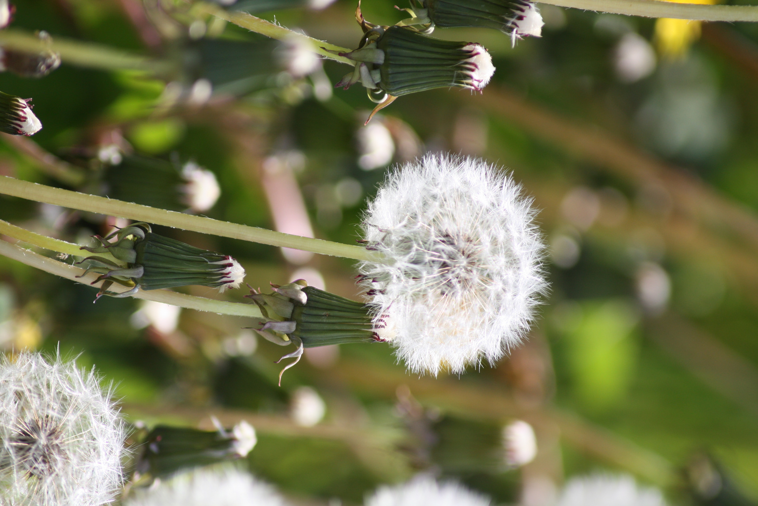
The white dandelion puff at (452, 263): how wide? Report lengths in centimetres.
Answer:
4.4
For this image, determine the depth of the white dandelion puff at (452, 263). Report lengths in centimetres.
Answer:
18.6
